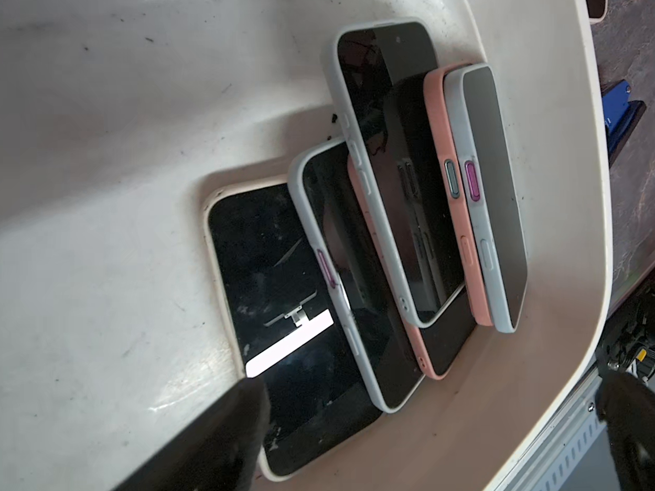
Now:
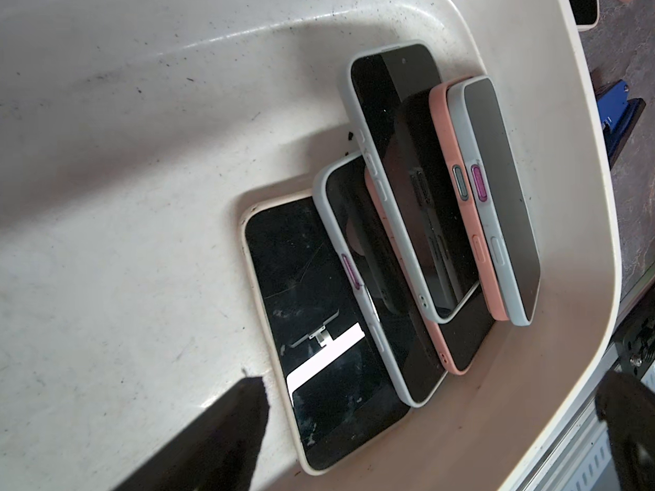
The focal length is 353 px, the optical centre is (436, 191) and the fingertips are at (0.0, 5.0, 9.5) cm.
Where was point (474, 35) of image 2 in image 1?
[477, 19]
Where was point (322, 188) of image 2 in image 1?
[299, 175]
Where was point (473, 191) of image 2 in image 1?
[465, 189]
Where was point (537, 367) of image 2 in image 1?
[518, 374]
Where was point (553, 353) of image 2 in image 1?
[535, 361]
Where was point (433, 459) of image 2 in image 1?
[404, 467]
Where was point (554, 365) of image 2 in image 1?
[536, 374]
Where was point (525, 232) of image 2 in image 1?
[515, 233]
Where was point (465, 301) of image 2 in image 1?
[449, 304]
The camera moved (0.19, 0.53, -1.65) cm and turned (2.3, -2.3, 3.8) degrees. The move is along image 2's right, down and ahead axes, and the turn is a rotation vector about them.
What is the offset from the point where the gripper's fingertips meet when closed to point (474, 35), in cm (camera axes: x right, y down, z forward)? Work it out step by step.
In image 1: (477, 19)
Lens distortion: small
Corrected for the turn = (477, 19) rotated by (-2.3, 2.3, -3.8) degrees = (480, 33)
Shift in x = 480 - 474 = 6 px, too small to triangulate
Depth by eye ≈ 24.5 cm
Right of the camera ≈ 2.7 cm
Down from the camera ≈ -10.1 cm
Offset = (right, down, depth) - fingertips = (2.7, -10.1, 24.5) - (0.0, 5.0, 9.5) = (2.7, -15.1, 15.0) cm
Would the fingertips close on that exact spot? no
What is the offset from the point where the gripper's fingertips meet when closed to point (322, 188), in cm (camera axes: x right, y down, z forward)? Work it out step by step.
In image 1: (299, 175)
Lens distortion: small, but non-square pixels can throw off triangulation
Depth by eye ≈ 17.8 cm
Right of the camera = (x - centre x) * depth / focal length = (322 - 436) * 17.8 / 353 = -5.7 cm
Down from the camera = (y - centre y) * depth / focal length = (188 - 191) * 17.8 / 353 = -0.2 cm
Offset = (right, down, depth) - fingertips = (-5.7, -0.2, 17.8) - (0.0, 5.0, 9.5) = (-5.7, -5.2, 8.3) cm
Would the fingertips close on that exact spot? no
